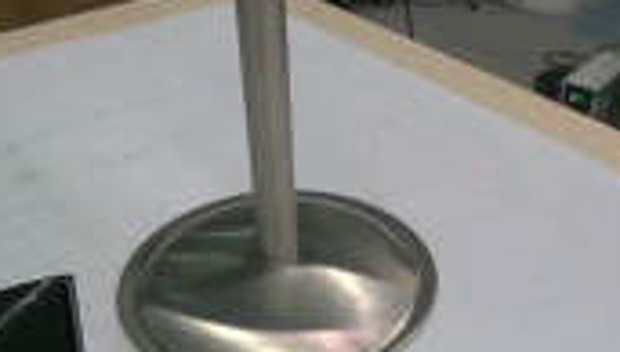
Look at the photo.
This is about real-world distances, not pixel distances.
Straight-line distance, point column 534, row 190 to point column 179, row 74: 272 mm.
Along the camera's viewing axis, point column 534, row 190 is 433 mm out.
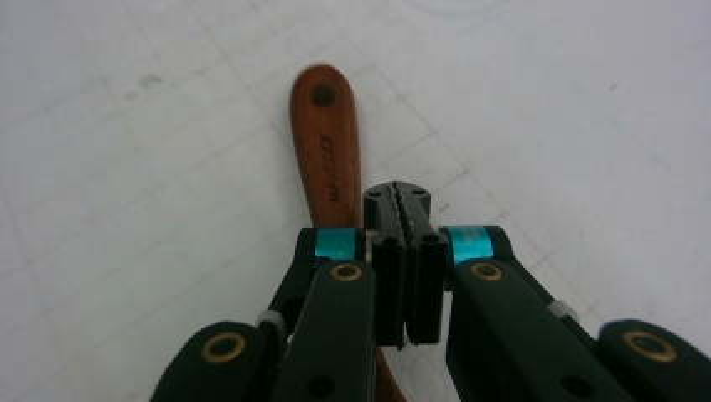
Straight-line distance, point column 341, row 210 to point column 674, row 228: 113 mm.
Along the camera's viewing axis, point column 611, row 103 is 140 mm out.
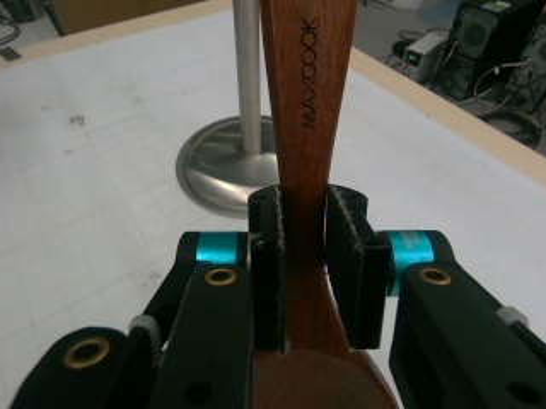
Straight-line distance, point column 306, row 256 to point column 226, row 82: 415 mm.
Along the camera's viewing axis, point column 69, row 115 is 423 mm out.
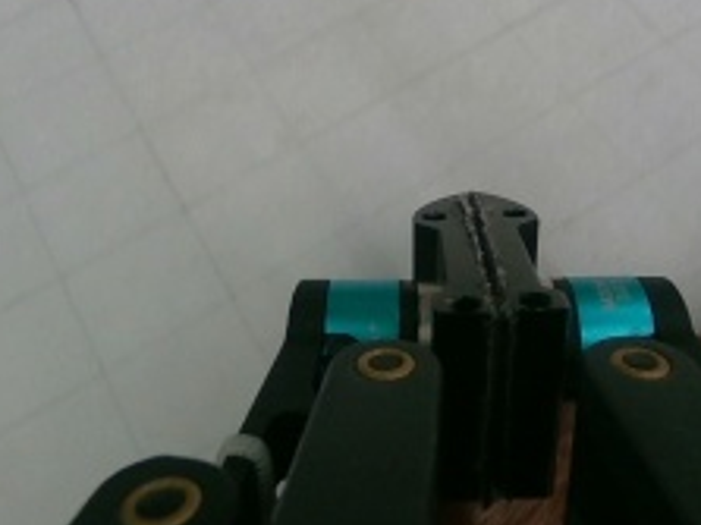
Straight-line distance, point column 699, row 259 to point column 231, row 108: 88 mm.
Along the camera's viewing axis, point column 630, row 256 is 113 mm out.
